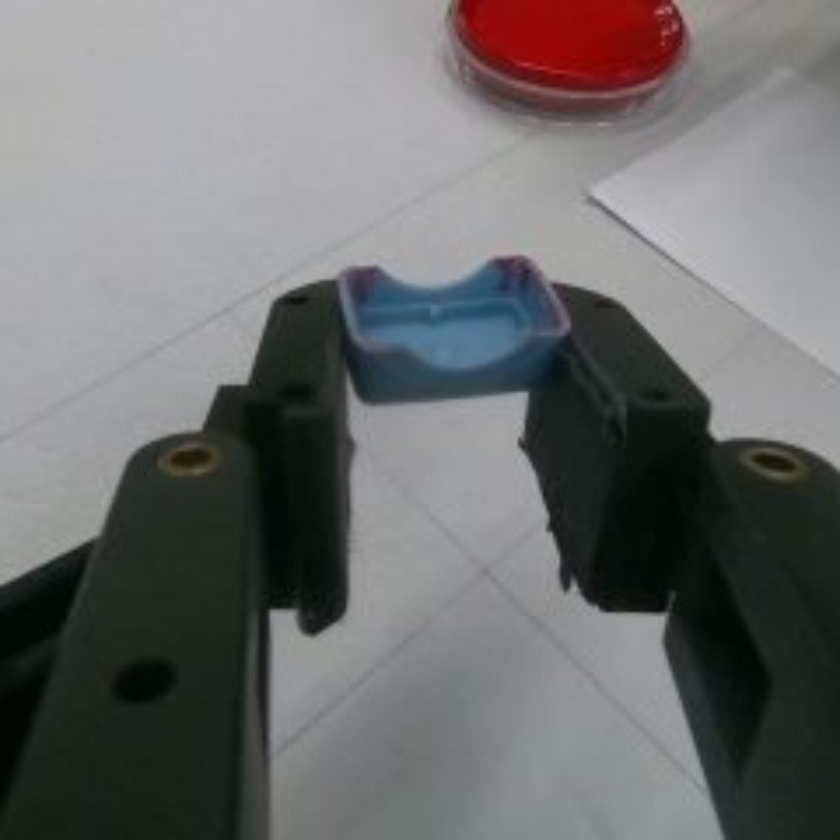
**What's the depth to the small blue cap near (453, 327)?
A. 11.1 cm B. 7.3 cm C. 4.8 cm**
A

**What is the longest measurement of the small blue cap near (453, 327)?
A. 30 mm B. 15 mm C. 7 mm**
A

